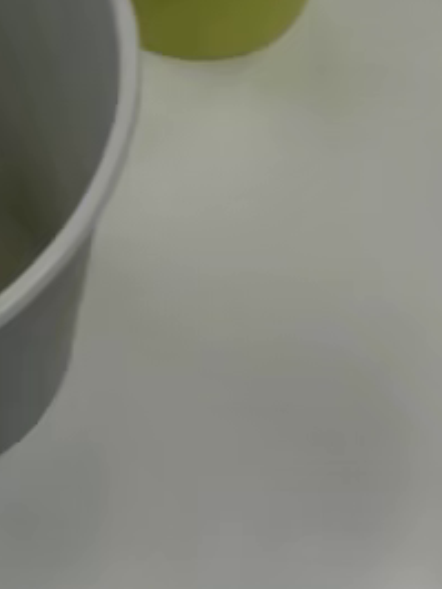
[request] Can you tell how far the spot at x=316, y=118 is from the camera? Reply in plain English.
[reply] It's roughly 0.533 m from the lens.
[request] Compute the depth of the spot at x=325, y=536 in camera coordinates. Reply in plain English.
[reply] It's roughly 0.434 m from the lens.
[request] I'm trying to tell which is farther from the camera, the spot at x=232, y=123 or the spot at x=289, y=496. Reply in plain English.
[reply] The spot at x=232, y=123, I'd say.
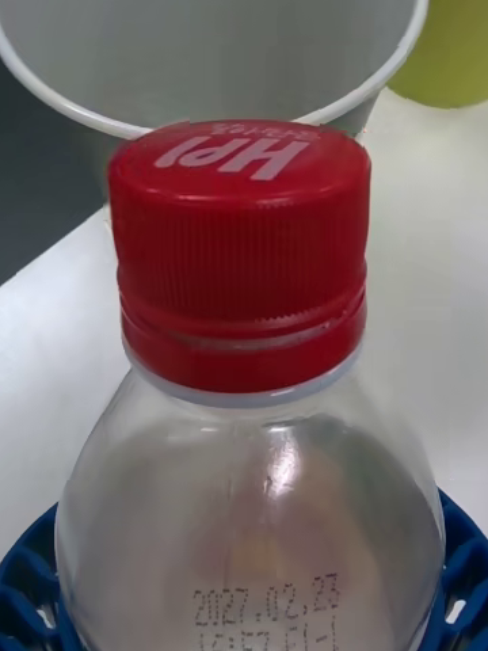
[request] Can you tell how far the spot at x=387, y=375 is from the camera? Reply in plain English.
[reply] It's roughly 0.412 m from the lens.
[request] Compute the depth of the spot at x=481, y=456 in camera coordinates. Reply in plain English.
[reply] It's roughly 0.391 m from the lens.
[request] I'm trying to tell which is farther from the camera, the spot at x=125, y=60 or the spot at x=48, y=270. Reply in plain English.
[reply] The spot at x=48, y=270, I'd say.
